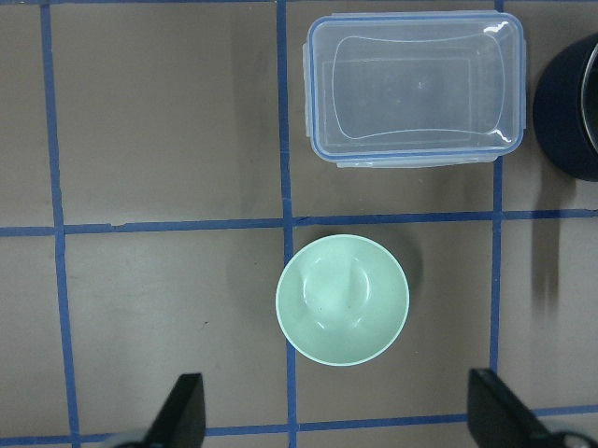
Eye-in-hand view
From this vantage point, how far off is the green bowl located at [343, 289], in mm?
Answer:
479 mm
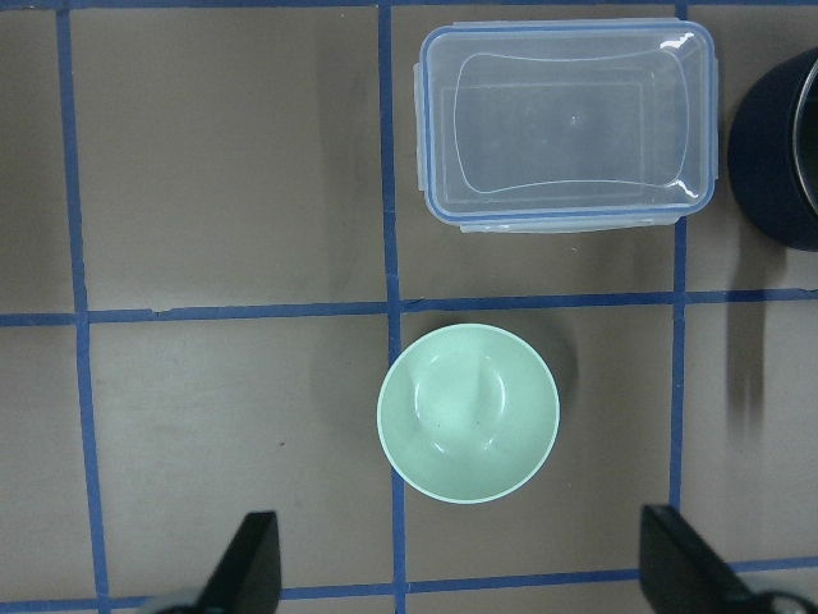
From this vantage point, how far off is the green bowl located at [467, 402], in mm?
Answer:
480 mm
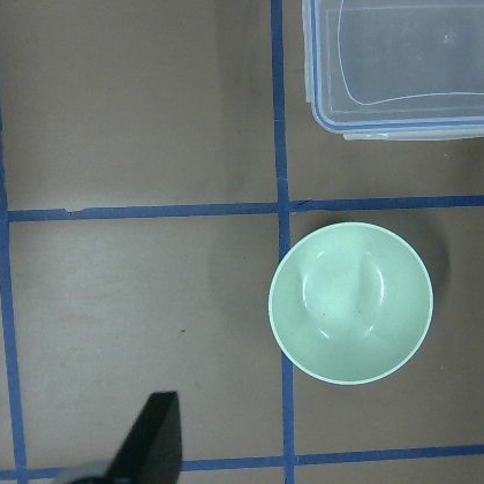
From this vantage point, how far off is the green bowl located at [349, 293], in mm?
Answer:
480 mm
